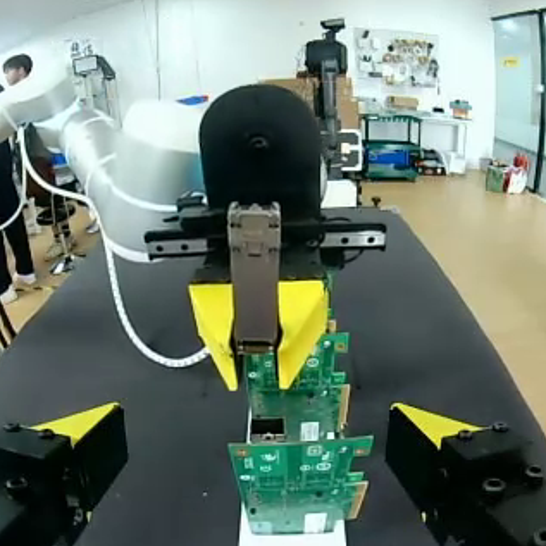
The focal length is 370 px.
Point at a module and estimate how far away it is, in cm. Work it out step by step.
Pixel: (254, 274)
Edges: (231, 279), (278, 279)
Span in pixels = 278 - 231 = 47 px
Real span ≈ 1.3 cm
Depth = focal length × real span / span in pixels = 370 × 1.3 / 47 = 10.2 cm
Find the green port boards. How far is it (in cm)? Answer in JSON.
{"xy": [297, 459], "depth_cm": 15.2}
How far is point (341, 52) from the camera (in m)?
1.93
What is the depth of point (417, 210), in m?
2.92
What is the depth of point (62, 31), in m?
3.34
